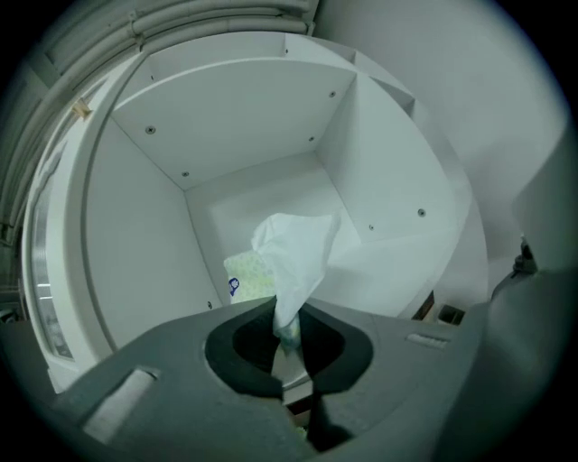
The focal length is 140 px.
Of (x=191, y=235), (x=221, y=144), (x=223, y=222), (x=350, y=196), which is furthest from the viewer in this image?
(x=350, y=196)

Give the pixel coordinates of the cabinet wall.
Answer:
(136, 244)

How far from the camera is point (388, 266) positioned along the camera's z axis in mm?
172

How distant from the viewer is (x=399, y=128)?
0.155 m

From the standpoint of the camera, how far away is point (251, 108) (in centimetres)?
17.6

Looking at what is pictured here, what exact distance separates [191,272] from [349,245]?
1.186ft

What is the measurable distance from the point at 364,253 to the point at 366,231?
0.244 ft

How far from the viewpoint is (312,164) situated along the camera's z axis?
36.5cm

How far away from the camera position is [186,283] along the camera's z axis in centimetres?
17.2

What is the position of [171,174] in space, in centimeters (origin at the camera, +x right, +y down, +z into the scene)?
(-23.8, -11.2, 21.6)

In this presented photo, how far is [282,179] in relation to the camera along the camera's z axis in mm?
339

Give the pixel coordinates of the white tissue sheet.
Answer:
(297, 246)

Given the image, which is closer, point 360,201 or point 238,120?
point 238,120

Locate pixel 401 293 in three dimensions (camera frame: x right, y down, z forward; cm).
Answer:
(11.7, 6.6, 10.9)

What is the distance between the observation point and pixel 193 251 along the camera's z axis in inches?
9.54

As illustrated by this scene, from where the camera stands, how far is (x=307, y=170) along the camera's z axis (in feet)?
1.173

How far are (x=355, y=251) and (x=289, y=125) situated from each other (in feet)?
1.059

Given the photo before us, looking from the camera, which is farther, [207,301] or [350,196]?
[350,196]

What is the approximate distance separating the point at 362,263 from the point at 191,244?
1.104 feet
